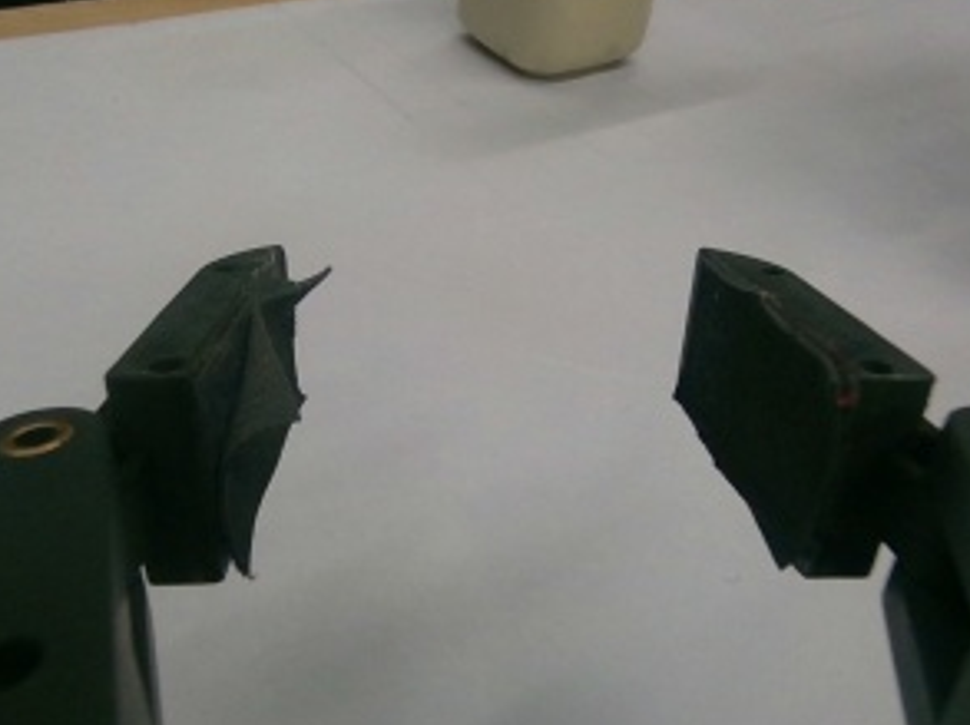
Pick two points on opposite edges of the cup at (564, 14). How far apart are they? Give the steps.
Actual size ≈ 9.6 cm
Edges: (458, 14), (650, 14)
Size in the image = 650 − 458 = 192 px
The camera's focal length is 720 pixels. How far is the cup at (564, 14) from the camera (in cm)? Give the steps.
Depth = focal length × actual size / size in the image = 720 × 9.6 / 192 = 36.0 cm
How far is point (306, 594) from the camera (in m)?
0.160
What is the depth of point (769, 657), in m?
0.158
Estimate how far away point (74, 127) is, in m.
0.295
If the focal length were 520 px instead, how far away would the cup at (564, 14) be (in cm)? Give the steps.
Depth = focal length × actual size / size in the image = 520 × 9.6 / 192 = 26.0 cm
